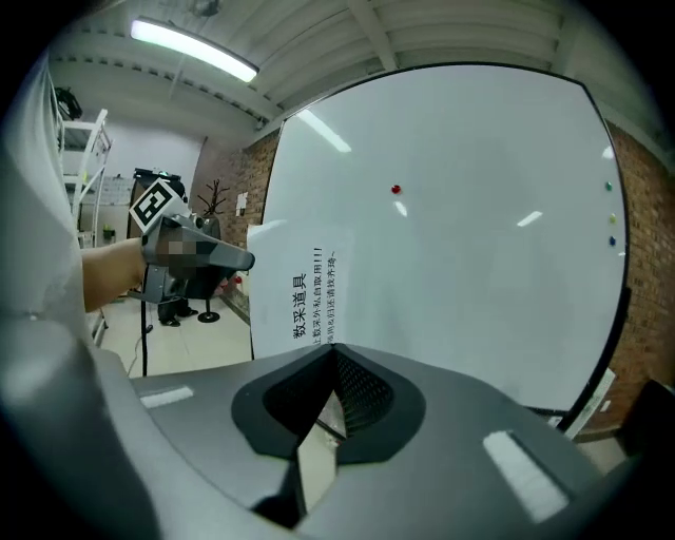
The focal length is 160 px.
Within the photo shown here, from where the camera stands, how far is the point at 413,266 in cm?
30.6

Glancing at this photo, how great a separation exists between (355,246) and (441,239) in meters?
0.19

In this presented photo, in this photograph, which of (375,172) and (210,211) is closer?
(375,172)

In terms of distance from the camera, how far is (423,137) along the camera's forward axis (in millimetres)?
277

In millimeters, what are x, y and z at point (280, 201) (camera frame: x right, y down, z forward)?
(-225, -257, 572)

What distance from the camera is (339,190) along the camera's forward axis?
411 mm

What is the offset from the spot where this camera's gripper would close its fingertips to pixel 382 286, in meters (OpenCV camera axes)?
(0.105, -0.013, 0.239)

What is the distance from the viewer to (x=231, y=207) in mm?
2052

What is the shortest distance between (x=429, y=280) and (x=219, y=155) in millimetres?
4263

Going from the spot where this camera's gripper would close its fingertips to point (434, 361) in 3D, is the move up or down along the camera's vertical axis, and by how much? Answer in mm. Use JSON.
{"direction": "down", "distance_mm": 141}

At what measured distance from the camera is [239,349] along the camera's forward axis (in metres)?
1.30

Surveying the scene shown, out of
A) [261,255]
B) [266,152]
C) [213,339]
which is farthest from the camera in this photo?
[266,152]

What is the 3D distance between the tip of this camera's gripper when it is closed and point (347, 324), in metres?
0.30

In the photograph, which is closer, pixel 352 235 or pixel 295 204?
pixel 352 235

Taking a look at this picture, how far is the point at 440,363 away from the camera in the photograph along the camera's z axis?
10.56 inches

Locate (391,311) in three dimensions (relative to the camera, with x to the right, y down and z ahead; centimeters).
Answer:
(11.8, 9.5, 33.3)

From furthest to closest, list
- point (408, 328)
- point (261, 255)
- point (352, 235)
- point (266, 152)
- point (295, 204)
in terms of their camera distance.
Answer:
point (266, 152), point (295, 204), point (352, 235), point (408, 328), point (261, 255)

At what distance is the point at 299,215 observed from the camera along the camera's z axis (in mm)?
505

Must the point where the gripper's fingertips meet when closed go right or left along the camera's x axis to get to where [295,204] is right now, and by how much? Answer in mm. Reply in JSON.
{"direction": "left", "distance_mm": 137}

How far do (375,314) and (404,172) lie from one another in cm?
33.0

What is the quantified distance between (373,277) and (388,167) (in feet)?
0.87

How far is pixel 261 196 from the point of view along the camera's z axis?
162.1 cm

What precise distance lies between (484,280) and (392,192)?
25.9 cm

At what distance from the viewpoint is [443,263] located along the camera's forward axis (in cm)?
27.3

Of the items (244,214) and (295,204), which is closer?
(295,204)

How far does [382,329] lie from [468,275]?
213 mm

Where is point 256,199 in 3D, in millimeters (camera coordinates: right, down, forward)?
(-950, -801, 1666)
